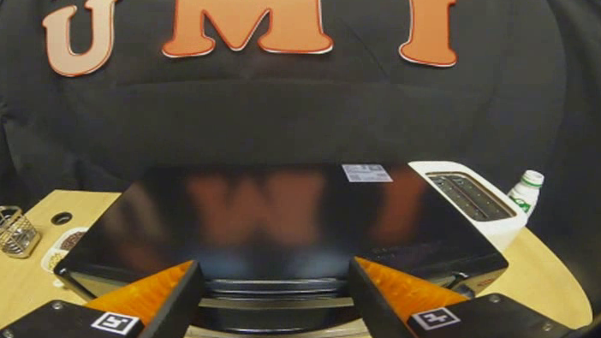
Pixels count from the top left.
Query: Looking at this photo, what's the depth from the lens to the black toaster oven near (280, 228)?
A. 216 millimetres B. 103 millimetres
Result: A
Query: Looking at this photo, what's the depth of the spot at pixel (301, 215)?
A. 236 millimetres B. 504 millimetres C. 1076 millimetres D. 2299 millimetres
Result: A
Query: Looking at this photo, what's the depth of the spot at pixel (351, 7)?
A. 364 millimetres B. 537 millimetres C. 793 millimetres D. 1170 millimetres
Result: B
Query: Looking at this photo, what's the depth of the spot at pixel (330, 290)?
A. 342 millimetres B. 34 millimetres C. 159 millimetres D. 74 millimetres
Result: C
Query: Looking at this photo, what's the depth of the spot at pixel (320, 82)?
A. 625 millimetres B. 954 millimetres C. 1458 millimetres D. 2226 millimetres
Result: A
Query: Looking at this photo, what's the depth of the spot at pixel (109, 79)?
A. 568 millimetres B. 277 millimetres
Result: A
